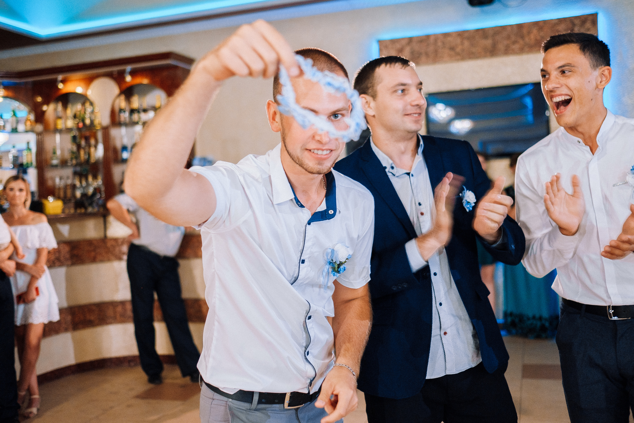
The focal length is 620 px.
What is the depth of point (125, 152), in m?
6.660
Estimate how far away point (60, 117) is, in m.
7.308
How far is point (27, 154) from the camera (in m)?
6.859
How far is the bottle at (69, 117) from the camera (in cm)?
685.0
